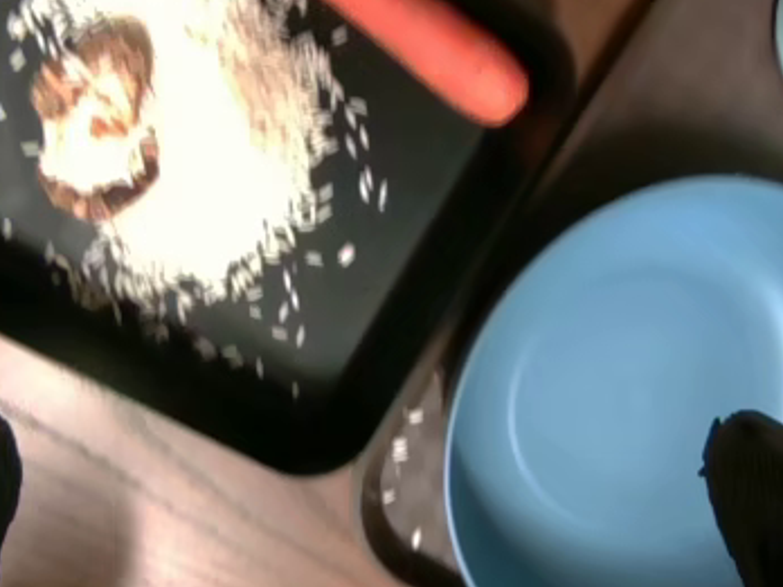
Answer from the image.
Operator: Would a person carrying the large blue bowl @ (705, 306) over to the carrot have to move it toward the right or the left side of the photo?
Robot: left
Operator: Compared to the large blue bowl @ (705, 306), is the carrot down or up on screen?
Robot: up
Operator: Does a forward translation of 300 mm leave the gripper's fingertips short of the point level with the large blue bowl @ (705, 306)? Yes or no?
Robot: no
